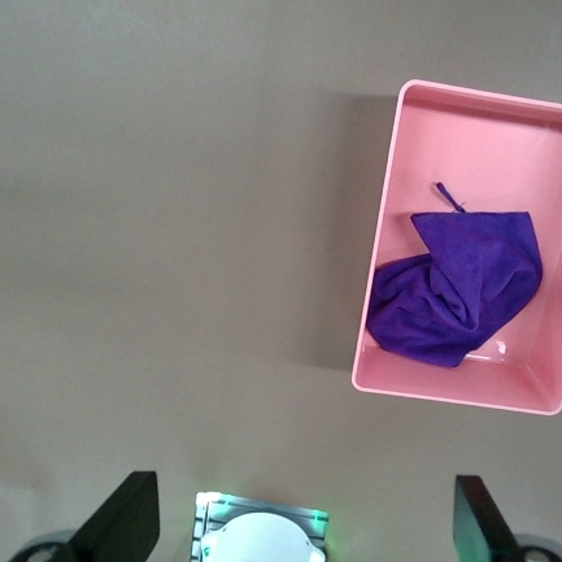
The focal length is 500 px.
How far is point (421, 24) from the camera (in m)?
0.519
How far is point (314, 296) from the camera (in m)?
0.626
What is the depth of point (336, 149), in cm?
56.4
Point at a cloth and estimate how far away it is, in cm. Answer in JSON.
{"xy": [452, 293], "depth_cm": 55.8}
